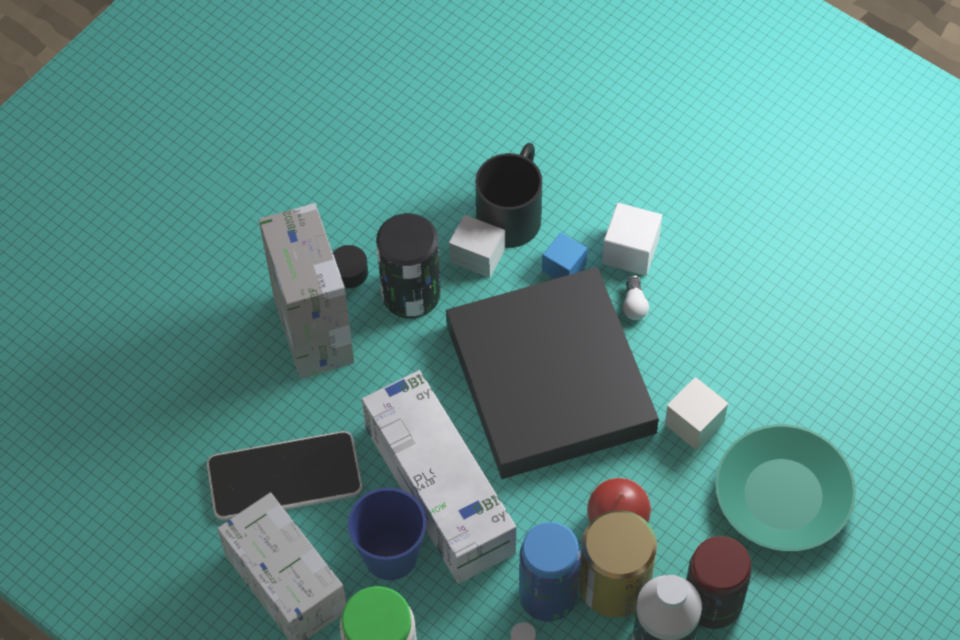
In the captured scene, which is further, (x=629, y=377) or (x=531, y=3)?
(x=531, y=3)

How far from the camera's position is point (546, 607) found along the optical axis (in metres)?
2.11

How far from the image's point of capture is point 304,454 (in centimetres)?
223.8

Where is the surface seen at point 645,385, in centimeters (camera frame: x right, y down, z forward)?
(17.7, 7.0, 224.3)

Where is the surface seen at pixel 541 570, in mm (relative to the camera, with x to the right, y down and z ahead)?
(60, 243, 2042)

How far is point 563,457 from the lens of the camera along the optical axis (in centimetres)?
223.1

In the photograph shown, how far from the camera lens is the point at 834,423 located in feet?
7.41

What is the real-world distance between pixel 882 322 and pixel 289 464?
0.67 metres

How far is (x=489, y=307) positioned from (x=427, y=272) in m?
0.09

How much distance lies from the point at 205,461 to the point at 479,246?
382mm

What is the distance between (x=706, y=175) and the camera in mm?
2417

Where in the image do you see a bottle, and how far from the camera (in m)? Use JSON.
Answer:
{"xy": [667, 610], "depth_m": 2.033}

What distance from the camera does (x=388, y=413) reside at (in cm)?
219.2

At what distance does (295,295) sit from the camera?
215.3cm

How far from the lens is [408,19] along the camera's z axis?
253.2 centimetres

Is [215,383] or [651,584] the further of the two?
[215,383]

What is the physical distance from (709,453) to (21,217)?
0.83 m
